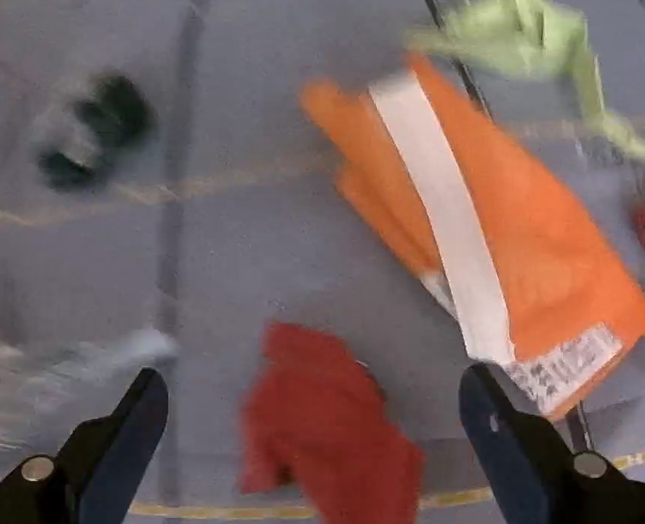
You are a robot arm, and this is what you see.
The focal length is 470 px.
Depth to the spot at pixel [167, 315], please. A rough figure will do. Use a full sentence.
Answer:
The z-distance from the camera to the spot at pixel [167, 315] is 21 cm.
the spot at pixel [496, 476] or the spot at pixel [430, 238] nearer to camera
Use a full sentence.
Answer:
In this photo, of the spot at pixel [496, 476] and the spot at pixel [430, 238], the one closer to the camera is the spot at pixel [496, 476].
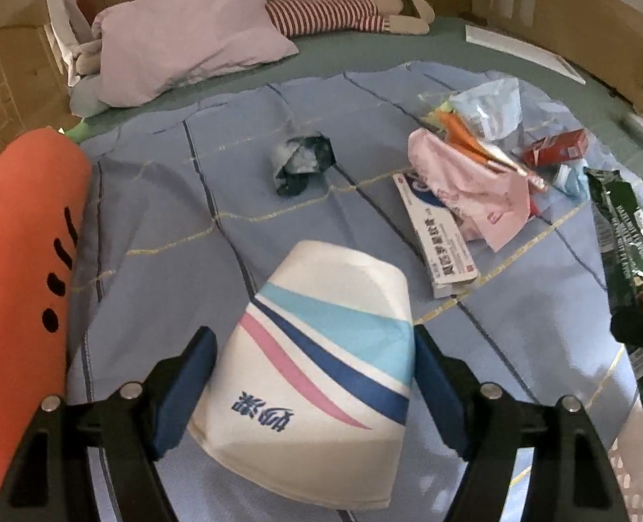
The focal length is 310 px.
Depth to the spot at pixel [447, 68], please. A rough figure will do. Use a full sentence.
Answer:
The z-distance from the camera to the spot at pixel [447, 68] is 53 cm.
the spot at pixel [354, 104] or the spot at pixel [308, 314] nearer to camera
Use a full sentence.
Answer:
In this photo, of the spot at pixel [354, 104] and the spot at pixel [308, 314], the one closer to the camera is the spot at pixel [308, 314].
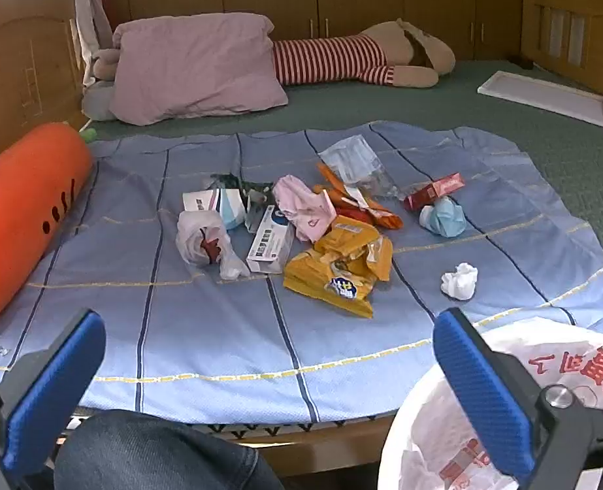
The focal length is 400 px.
Depth to the spot at pixel [110, 76], please. A rough figure will do. Use a full sentence.
Answer:
The z-distance from the camera to the spot at pixel [110, 76] is 108 cm.
the spot at pixel [578, 310] or the spot at pixel [449, 167] nearer to camera
Use a full sentence.
Answer:
In this photo, of the spot at pixel [578, 310] and the spot at pixel [449, 167], the one closer to the camera is the spot at pixel [578, 310].
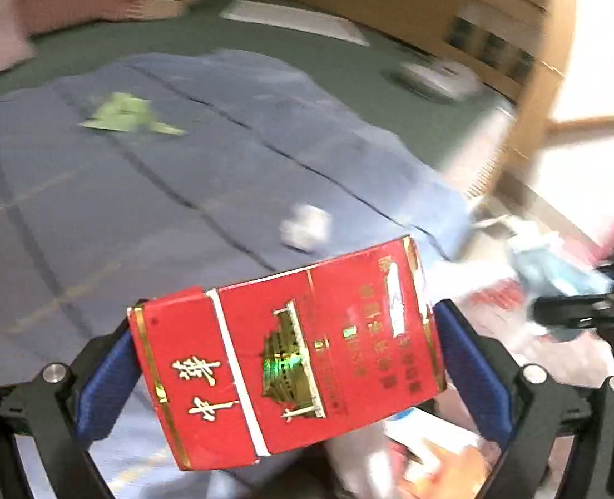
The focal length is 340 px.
Depth to the spot at pixel [529, 169], please. A rough figure will do. Use a full sentence.
Answer:
The z-distance from the camera to the spot at pixel [529, 169] is 122 cm.
the spot at pixel [551, 147] or the spot at pixel [439, 74] nearer to camera
Use a full sentence.
Answer:
In this photo, of the spot at pixel [551, 147] and the spot at pixel [439, 74], the one closer to the camera is the spot at pixel [439, 74].
